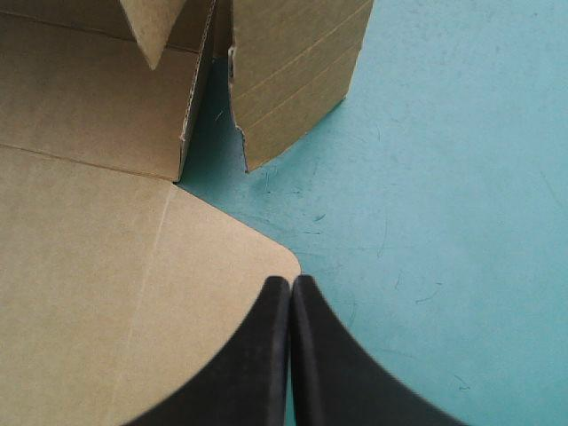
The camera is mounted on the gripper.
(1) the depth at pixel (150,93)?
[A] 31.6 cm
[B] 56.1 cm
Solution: A
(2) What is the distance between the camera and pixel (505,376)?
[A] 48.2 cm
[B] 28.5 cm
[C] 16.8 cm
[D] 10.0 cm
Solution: B
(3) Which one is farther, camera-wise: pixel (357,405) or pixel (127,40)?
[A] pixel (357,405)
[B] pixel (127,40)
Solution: B
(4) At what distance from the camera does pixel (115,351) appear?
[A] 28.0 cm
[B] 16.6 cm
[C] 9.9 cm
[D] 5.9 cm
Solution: A
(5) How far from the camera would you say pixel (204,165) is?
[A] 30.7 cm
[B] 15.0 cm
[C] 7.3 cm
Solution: A
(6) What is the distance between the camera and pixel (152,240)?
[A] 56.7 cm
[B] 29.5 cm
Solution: B
